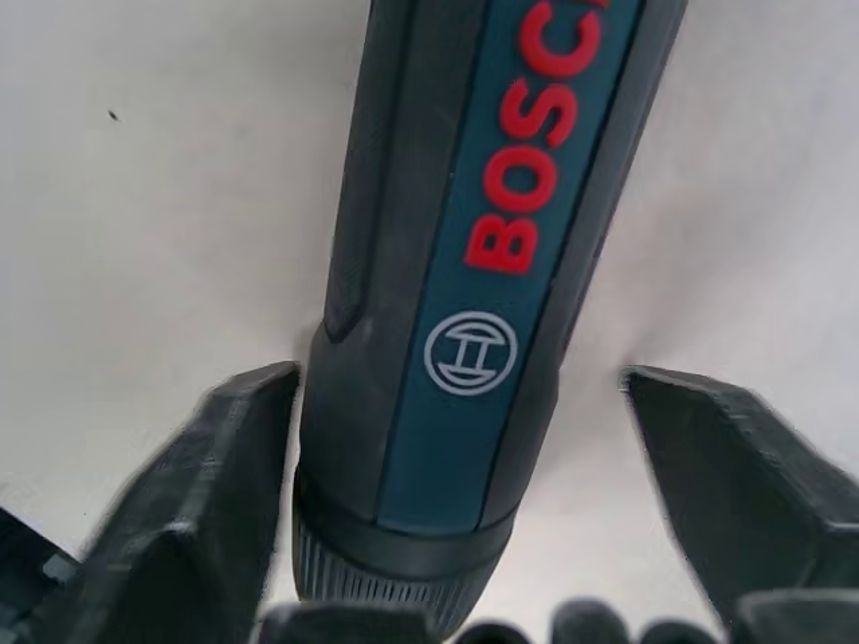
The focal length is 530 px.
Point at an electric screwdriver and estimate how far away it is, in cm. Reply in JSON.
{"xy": [499, 117], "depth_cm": 5.8}
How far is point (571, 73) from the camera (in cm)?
5.8
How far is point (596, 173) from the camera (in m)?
0.06
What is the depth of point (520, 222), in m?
0.06
